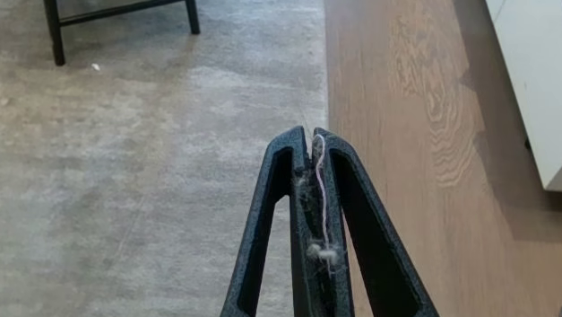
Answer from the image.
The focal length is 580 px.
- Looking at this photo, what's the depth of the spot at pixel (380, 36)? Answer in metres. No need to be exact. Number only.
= 1.82
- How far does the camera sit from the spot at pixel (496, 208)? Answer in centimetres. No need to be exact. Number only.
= 145
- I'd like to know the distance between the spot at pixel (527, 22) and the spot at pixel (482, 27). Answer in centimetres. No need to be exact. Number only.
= 39
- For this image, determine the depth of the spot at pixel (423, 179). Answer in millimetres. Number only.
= 1491
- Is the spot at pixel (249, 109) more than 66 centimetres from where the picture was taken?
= Yep.
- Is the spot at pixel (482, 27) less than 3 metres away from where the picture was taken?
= Yep.
